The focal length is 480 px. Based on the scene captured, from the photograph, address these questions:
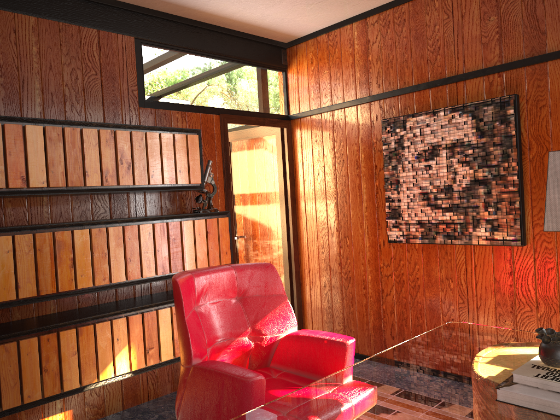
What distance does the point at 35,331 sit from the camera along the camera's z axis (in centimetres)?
243

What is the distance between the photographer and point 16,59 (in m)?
2.67

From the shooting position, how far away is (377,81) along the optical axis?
3.48 metres

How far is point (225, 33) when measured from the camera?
12.0 feet

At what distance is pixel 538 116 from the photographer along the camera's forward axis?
272cm

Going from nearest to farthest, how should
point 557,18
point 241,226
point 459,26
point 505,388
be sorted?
point 505,388, point 557,18, point 459,26, point 241,226

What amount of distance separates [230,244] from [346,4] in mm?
1832

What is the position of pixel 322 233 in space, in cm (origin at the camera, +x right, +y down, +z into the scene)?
(34, 19, 394)

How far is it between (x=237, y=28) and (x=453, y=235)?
219cm

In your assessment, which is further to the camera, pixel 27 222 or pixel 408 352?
pixel 27 222

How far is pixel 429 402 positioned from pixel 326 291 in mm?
2525

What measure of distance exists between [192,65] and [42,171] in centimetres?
146

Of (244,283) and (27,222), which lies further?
(27,222)

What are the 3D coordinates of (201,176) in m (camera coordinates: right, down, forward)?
(-0.51, -0.22, 3.14)

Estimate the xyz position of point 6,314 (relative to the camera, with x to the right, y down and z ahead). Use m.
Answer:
(-1.47, 0.56, 2.61)

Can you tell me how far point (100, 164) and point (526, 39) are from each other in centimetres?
249

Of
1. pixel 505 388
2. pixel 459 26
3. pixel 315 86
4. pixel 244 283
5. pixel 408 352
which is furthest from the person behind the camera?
pixel 315 86

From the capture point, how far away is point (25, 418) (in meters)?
2.65

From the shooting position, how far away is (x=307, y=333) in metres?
2.18

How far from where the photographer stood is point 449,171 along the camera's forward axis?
10.1ft

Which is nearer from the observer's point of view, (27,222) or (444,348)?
(444,348)

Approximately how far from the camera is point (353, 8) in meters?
3.43

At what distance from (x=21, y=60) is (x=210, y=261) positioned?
1.59 metres
